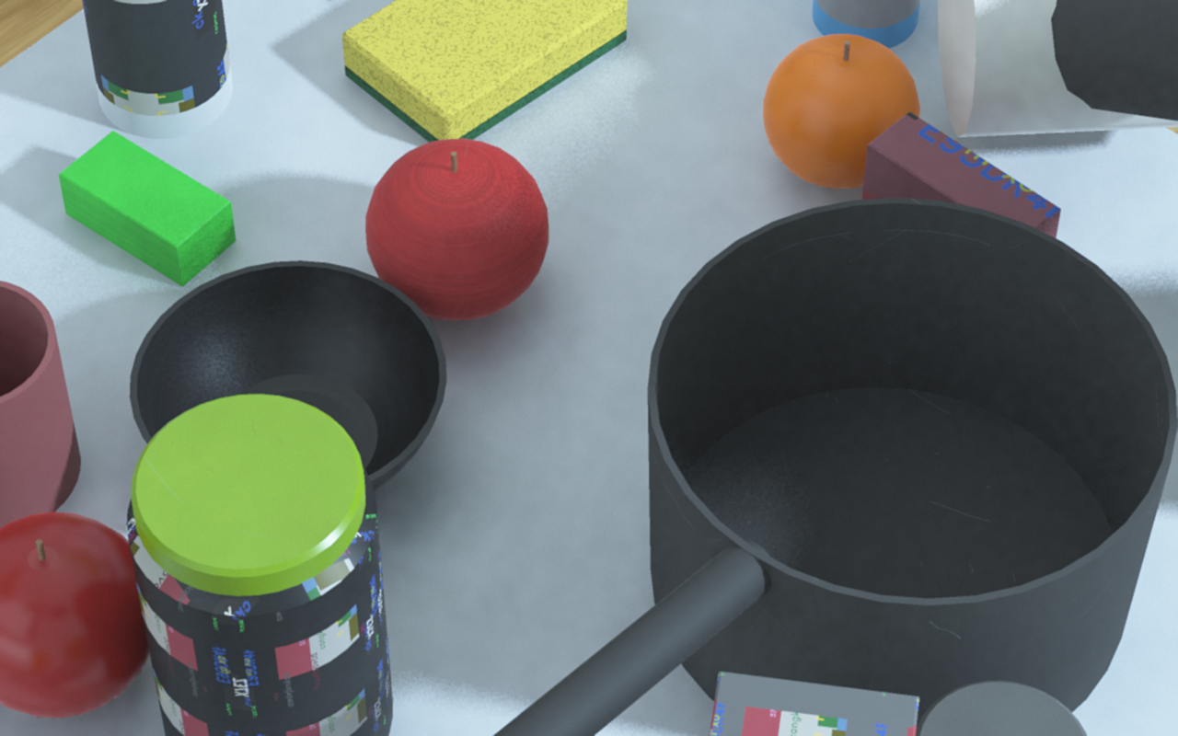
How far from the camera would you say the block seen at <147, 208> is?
1.34 metres.
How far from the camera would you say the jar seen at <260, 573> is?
1.06 metres.
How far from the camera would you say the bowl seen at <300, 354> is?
1.31 metres.
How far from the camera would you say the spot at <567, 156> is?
1.40 metres.
